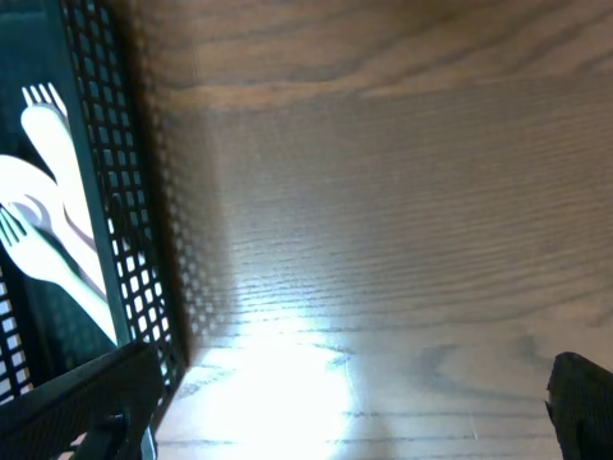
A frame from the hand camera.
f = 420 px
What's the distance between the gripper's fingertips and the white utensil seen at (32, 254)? 262mm
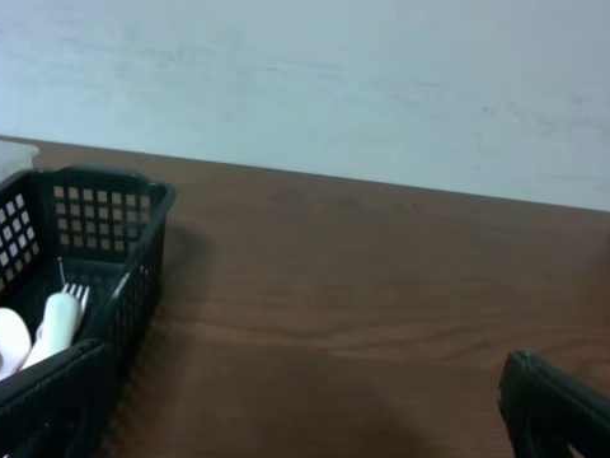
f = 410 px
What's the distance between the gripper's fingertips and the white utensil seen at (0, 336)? 271mm
